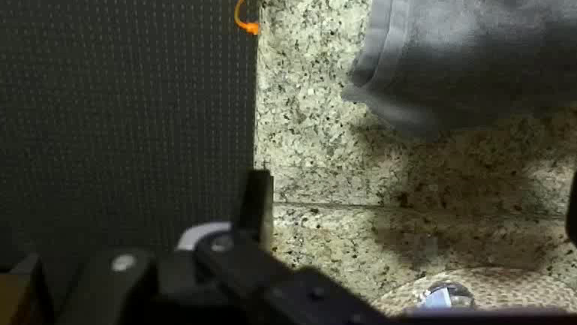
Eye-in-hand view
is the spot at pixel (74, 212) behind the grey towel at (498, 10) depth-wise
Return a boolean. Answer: true
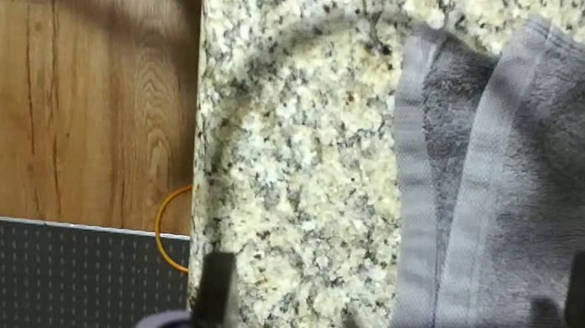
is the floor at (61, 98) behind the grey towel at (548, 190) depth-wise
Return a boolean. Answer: true
